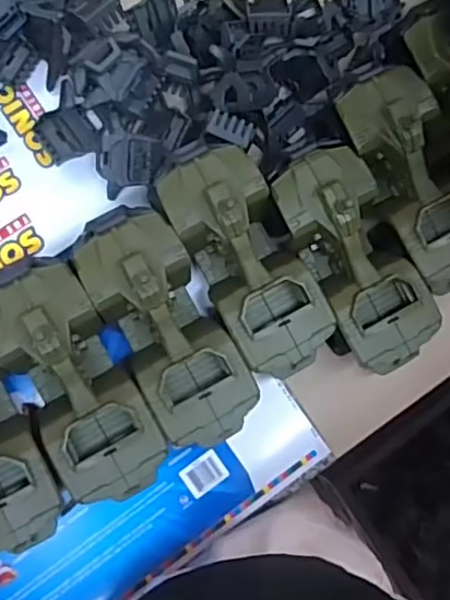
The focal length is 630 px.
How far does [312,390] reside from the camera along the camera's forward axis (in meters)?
0.948

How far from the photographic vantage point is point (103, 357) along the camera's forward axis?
50.0cm

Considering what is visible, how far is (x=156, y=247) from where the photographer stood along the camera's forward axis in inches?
18.28

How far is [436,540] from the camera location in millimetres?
1043

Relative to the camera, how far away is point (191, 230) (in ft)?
1.546

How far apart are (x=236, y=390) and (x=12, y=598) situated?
25.2 centimetres

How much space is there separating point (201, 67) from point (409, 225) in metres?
0.215

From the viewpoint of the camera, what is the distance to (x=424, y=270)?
49.7 centimetres

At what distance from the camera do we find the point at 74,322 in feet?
1.496

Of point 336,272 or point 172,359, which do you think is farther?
point 336,272

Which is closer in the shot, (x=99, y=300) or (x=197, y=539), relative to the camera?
(x=99, y=300)

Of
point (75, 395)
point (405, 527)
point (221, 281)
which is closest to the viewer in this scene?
point (75, 395)

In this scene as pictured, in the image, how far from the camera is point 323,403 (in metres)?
0.944

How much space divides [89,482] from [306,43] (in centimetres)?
37.9

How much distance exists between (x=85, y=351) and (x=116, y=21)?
0.870ft

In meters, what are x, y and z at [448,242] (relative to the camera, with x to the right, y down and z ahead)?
(0.176, -0.046, 0.495)

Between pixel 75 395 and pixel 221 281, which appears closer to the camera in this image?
pixel 75 395

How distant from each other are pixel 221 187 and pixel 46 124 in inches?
6.34

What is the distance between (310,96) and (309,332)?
8.34 inches

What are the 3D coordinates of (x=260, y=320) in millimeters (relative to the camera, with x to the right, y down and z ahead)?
(28, 17, 501)

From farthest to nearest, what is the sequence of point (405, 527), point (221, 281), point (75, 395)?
point (405, 527) → point (221, 281) → point (75, 395)

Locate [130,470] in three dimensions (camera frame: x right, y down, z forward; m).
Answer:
(-0.069, 0.124, 0.457)

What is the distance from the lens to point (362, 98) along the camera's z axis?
494 millimetres
